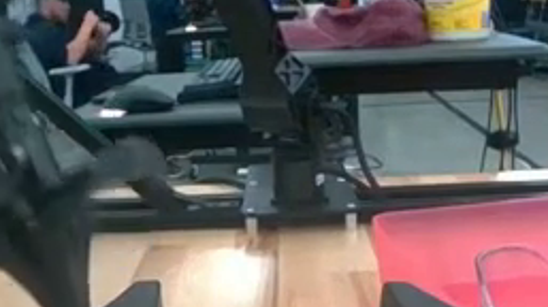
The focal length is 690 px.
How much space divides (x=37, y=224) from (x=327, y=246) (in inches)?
14.17

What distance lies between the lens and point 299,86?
730 millimetres

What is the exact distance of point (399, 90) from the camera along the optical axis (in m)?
1.09

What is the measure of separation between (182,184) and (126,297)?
0.83 meters

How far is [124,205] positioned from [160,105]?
1.254 feet

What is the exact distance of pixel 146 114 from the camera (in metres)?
1.13

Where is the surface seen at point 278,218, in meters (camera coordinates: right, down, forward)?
(0.003, 0.071, 0.753)

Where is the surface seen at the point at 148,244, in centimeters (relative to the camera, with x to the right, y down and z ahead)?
(-13.7, 9.8, 73.1)

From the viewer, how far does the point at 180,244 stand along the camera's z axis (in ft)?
2.39

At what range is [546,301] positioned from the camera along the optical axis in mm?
414

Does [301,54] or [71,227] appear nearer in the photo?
[71,227]

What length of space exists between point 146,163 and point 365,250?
1.044 ft

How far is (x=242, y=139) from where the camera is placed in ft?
3.61

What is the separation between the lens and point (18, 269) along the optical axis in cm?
41.7

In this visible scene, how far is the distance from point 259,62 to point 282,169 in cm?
13.0

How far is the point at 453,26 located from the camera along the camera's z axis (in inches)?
46.02

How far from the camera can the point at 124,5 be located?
482.6cm

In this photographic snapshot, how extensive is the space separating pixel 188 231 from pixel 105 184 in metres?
0.35

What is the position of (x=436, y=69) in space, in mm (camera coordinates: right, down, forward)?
(241, -125, 1074)

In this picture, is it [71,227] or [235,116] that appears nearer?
[71,227]
